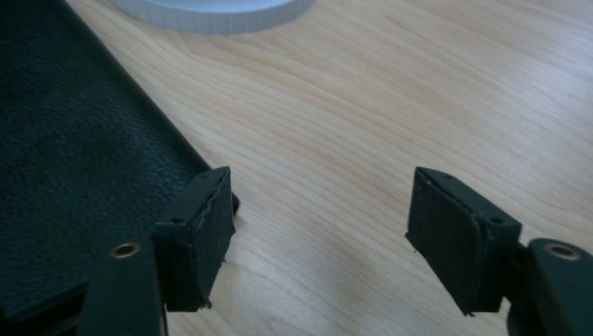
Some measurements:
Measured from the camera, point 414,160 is 6 inches away.
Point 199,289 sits 3 inches from the camera.
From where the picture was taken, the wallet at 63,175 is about 4 inches away.
